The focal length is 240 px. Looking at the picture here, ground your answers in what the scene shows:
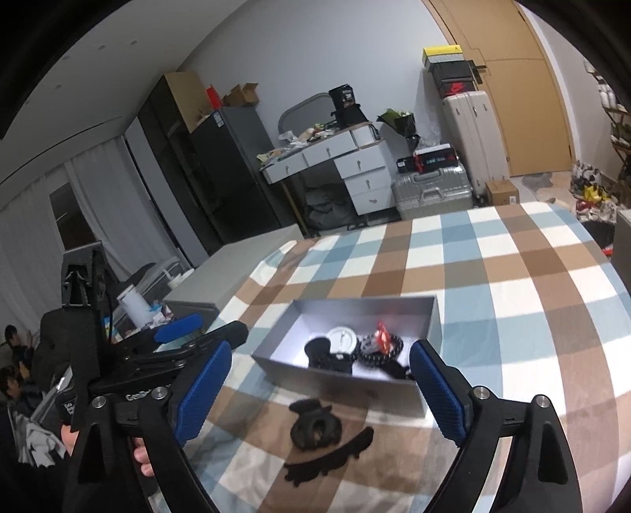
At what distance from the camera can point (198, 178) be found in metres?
2.196

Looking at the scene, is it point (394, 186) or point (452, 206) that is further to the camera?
point (394, 186)

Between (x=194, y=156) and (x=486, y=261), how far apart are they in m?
2.622

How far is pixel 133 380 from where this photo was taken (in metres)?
0.101

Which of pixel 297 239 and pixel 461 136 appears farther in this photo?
pixel 461 136

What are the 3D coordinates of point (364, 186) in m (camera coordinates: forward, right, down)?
(1.645, 0.307, -0.627)

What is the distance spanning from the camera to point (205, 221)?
2.528 meters

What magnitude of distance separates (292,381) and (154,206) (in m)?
3.406

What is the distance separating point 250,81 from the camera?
1765 millimetres

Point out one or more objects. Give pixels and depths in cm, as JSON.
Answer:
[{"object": "long black comb-like clip", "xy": [335, 458], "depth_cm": 16.5}]

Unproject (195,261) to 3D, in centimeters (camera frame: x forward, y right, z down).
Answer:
(302.1, -173.9, -16.4)

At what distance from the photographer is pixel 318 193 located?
203.5cm

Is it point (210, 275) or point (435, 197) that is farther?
point (435, 197)

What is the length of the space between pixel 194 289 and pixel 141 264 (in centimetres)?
286.9

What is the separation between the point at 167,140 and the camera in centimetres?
201.4

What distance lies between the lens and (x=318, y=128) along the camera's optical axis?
5.295ft

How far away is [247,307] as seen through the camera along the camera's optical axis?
0.502 meters

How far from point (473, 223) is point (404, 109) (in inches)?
67.70
